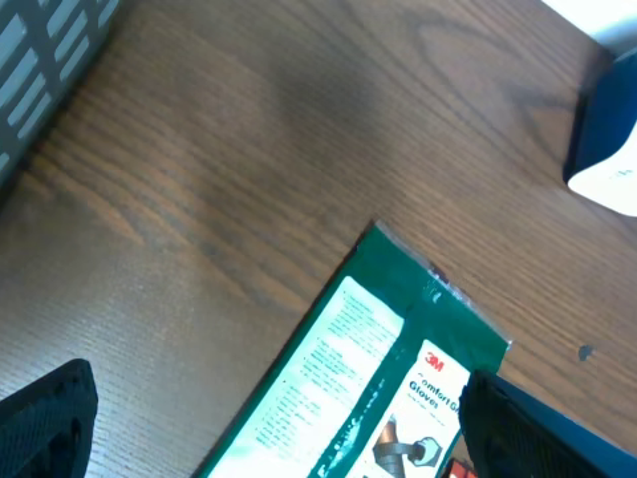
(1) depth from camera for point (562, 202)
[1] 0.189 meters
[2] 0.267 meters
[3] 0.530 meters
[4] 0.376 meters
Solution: 4
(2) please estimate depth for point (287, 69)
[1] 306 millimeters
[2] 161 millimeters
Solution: 1
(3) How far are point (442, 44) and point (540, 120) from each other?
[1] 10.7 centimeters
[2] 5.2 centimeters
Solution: 1
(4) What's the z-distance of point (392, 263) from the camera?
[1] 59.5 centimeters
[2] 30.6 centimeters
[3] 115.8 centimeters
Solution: 2
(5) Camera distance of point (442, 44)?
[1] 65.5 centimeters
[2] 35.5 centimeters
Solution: 2
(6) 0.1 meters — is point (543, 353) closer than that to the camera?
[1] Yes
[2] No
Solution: 2
